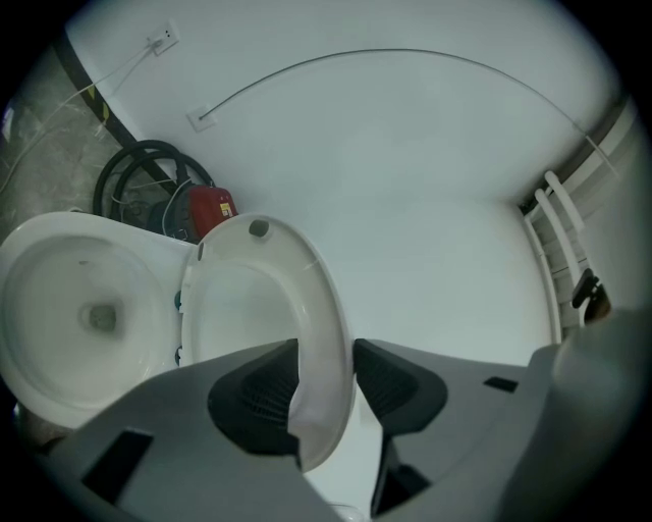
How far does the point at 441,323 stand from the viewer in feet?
2.04

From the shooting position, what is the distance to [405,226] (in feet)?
2.70

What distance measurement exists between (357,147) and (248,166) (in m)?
0.49

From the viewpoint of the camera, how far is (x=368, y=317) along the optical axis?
2.165ft

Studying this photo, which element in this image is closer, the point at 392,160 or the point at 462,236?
the point at 392,160

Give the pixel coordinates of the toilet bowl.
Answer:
[92, 316]

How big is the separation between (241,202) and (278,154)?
1.238 feet

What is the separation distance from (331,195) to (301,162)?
0.908 feet

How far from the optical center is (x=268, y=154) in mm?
556

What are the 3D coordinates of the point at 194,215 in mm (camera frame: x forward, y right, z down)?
(421, -454, -162)

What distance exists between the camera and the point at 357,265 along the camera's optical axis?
74.8 cm

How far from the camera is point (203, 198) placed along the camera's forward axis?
43.5 cm

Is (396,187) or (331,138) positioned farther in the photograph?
(396,187)

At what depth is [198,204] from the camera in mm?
425

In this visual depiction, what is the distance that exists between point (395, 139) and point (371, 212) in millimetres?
419

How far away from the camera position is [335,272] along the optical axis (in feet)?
2.42

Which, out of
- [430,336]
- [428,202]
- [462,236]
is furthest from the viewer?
[428,202]

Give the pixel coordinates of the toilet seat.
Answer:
(324, 297)

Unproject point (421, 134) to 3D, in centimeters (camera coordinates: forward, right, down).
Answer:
(49.6, 42.1, -57.0)
